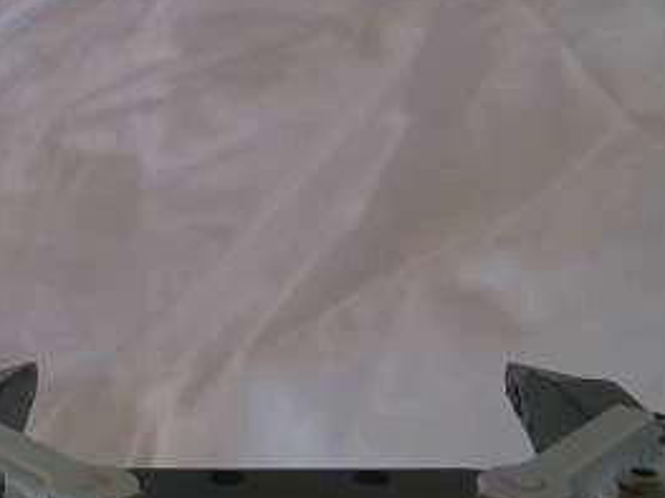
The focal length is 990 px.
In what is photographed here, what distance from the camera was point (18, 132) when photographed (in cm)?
79.5

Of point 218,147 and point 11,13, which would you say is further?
point 11,13

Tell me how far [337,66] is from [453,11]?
75 mm

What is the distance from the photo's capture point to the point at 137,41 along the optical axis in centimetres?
81.1

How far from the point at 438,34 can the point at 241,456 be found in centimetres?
30.6

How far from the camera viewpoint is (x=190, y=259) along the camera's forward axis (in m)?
0.51

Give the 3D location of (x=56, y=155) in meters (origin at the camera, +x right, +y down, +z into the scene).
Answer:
(-0.199, -0.067, 0.697)

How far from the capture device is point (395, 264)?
0.41 m

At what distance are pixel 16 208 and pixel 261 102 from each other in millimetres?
190

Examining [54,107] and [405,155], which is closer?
[405,155]

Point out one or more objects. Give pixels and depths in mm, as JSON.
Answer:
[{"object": "bed", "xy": [441, 49], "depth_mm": 555}]

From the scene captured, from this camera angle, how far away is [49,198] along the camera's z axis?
0.64 m

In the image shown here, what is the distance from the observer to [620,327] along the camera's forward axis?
0.31 m

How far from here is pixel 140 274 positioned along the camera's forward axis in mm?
523

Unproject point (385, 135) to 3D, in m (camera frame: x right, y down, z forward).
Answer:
(0.026, -0.058, 0.508)

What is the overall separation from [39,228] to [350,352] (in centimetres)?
32.0

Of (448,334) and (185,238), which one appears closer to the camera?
(448,334)

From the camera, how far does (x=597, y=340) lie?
308mm
